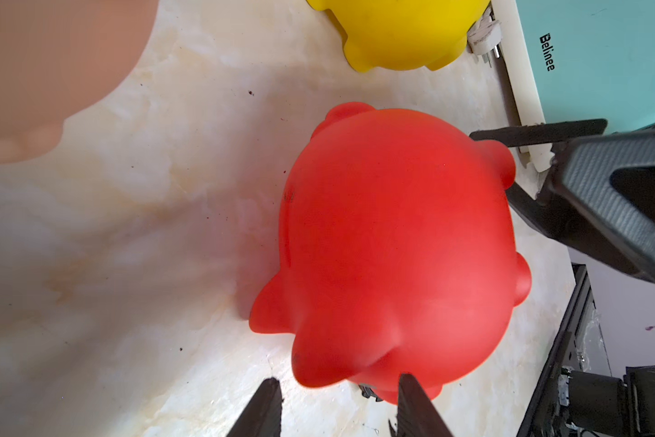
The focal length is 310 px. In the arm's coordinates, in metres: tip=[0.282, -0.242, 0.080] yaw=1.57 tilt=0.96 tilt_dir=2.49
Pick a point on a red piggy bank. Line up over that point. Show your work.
Red piggy bank: pixel (400, 283)
Where the gripper would land: (242, 362)
Gap right in the picture ≈ 0.012 m
Gap up in the picture ≈ 0.031 m
Picture right, in the arm's axes = (cos(yaw), sin(yaw)) = (cos(1.57), sin(1.57)) = (0.001, 1.000)
Picture up, in the arm's axes = (-sin(yaw), cos(yaw)) = (-1.000, 0.001)
Move = gap right · picture right + gap up · picture up = 0.012 · (0.001, 1.000) + 0.031 · (-1.000, 0.001) = (-0.031, 0.012) m
Goal = tip + move = (0.282, -0.242) + (-0.031, 0.012) = (0.251, -0.230) m
Length of the move = √((-0.031)² + 0.012²) = 0.033 m
Lined up before the move (within 0.02 m)? 0.033 ≥ 0.02, so no
